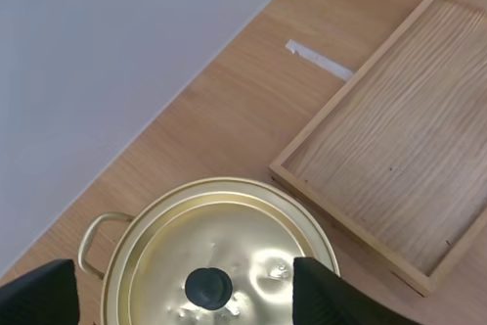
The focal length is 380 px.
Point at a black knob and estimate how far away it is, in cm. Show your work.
Location: (208, 285)
Edge pixels: (200, 306), (216, 268)
Span in pixels = √((216 - 200)² + (306 - 268)²) = 41 px
Physical span ≈ 2.5 cm
Distance = focal length · physical span / span in pixels = 380 · 2.5 / 41 = 23.2 cm
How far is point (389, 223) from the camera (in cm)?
31.2
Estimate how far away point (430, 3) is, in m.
0.365
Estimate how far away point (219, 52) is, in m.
0.436
